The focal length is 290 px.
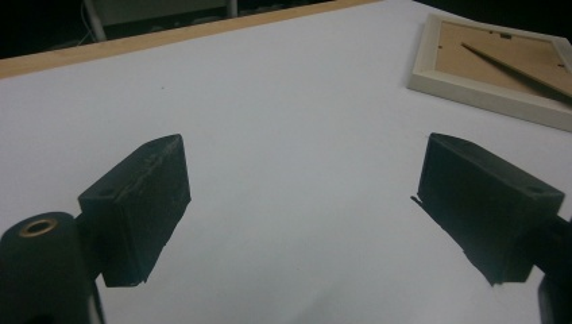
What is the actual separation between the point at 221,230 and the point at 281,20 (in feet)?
1.321

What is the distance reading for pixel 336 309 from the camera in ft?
0.491

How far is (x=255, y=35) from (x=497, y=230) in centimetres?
40.2

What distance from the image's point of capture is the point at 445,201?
0.283 feet

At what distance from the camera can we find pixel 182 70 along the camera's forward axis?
1.046 ft

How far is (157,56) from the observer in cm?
34.1

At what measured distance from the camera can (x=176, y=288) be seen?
15.0 cm

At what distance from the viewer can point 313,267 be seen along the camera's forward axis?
0.544 feet

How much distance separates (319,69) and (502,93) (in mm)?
197

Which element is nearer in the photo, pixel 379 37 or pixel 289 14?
pixel 379 37

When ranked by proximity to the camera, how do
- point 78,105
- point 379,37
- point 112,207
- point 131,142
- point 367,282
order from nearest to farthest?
1. point 112,207
2. point 367,282
3. point 131,142
4. point 78,105
5. point 379,37

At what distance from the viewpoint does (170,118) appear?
25.6 cm

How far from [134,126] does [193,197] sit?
99 mm

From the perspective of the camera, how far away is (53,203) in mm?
182

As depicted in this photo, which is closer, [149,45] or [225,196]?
[225,196]

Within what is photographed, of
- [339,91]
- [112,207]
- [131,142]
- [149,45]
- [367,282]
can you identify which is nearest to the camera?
[112,207]

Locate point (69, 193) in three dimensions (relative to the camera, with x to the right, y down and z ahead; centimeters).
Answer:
(-14.0, 2.1, 18.8)

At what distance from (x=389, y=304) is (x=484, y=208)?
103 millimetres

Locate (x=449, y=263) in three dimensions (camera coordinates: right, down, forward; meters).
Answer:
(0.100, 0.062, 0.175)

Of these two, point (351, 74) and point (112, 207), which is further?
point (351, 74)

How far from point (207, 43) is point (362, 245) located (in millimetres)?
321

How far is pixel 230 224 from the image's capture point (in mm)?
182

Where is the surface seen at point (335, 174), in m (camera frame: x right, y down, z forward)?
(0.038, 0.010, 0.222)
